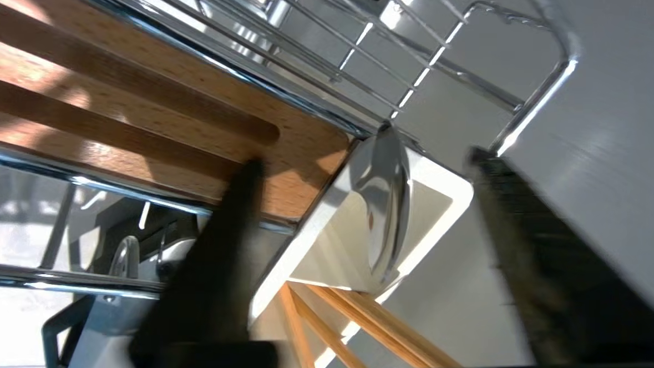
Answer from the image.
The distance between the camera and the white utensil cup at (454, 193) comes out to 6 inches.
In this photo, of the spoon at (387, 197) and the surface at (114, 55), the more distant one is the spoon at (387, 197).
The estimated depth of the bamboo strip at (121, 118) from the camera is 4 inches.
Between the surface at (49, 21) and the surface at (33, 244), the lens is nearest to the surface at (49, 21).
